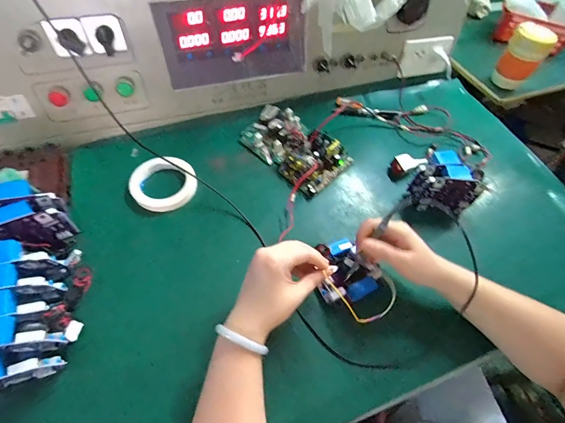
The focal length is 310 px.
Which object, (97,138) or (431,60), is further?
(431,60)

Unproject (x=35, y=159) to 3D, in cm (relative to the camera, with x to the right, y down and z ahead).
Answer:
(-41.1, -8.7, 51.9)

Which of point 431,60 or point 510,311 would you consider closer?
point 510,311

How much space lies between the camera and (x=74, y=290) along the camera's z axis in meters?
0.413

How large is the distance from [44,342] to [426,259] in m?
0.440

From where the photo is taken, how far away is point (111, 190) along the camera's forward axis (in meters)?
0.527

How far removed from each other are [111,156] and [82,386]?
0.367 m

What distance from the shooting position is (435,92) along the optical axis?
0.752 metres

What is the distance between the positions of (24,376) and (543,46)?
3.552ft

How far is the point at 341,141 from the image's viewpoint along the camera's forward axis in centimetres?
57.3

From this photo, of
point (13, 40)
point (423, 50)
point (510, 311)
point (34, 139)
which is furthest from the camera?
point (423, 50)

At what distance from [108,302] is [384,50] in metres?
0.680

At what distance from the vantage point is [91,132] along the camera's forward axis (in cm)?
56.2

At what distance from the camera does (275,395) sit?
0.389 meters

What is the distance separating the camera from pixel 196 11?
48.9 centimetres

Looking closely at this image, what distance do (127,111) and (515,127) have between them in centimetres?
151.3

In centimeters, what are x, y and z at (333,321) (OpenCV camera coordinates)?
(7.1, 15.1, 42.6)

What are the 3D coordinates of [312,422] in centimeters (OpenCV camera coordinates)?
(3.7, 25.9, 38.1)

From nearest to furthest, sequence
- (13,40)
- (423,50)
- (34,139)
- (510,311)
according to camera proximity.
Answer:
(510,311)
(13,40)
(34,139)
(423,50)

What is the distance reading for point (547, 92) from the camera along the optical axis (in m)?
0.842

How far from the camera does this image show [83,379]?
372 mm

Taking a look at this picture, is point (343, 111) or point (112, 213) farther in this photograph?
point (343, 111)

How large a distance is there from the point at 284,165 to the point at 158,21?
0.302 meters
